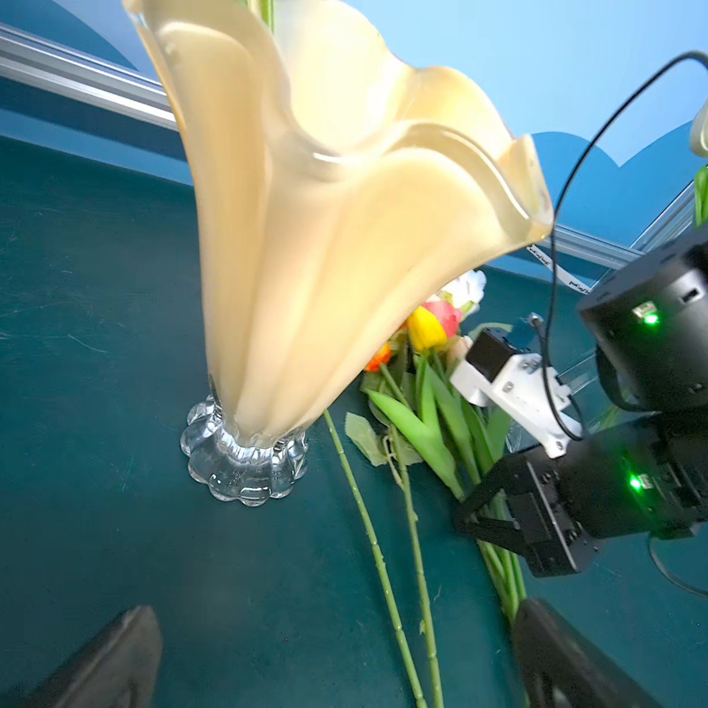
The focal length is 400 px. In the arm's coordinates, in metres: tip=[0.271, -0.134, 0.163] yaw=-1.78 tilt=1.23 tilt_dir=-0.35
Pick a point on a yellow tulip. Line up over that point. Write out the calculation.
Yellow tulip: at (425, 330)
Going straight down, the gripper lands at: (226, 684)
Offset right in the image: about 0.126 m
Offset up in the image: about 0.245 m
Image right, in the arm's axes = (cos(yaw), sin(yaw)) = (cos(-1.78), sin(-1.78)) = (-0.208, -0.978)
Image up, in the arm's axes = (-sin(yaw), cos(yaw)) = (0.978, -0.208)
Move = offset right * image right + offset up * image up = 0.126 * (-0.208, -0.978) + 0.245 * (0.978, -0.208) = (0.213, -0.174) m
Goal = tip + move = (0.271, -0.134) + (0.213, -0.174) = (0.484, -0.308) m
Distance to move = sqrt(0.213^2 + (-0.174)^2) = 0.275 m
Already lined up (within 0.02 m)? 0.275 >= 0.02, so no
